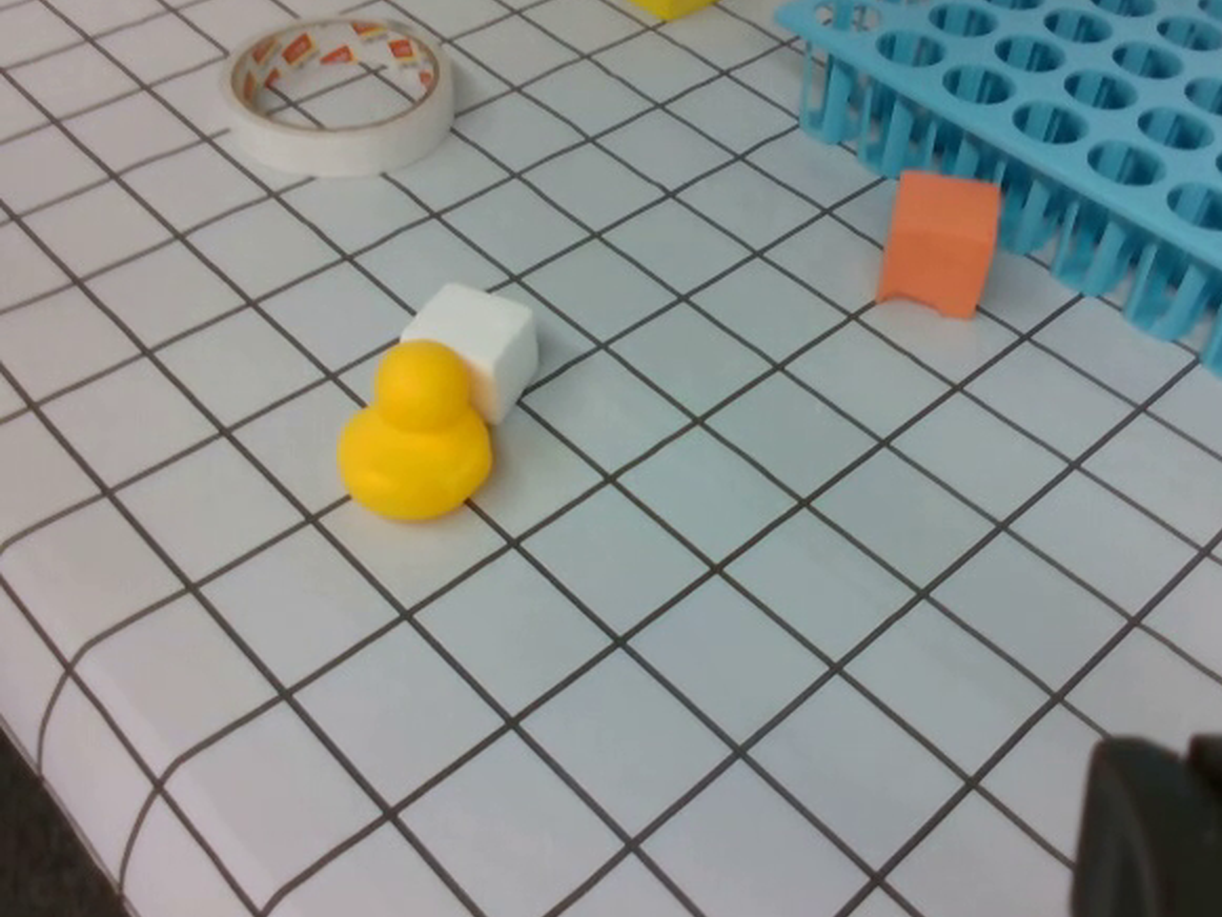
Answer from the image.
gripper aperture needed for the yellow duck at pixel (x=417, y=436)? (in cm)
4.2 cm

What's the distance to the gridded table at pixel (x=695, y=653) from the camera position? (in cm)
36.1 cm

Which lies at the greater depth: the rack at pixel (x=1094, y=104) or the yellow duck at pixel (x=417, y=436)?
The rack

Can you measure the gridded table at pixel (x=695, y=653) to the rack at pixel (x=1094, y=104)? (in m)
0.296 m

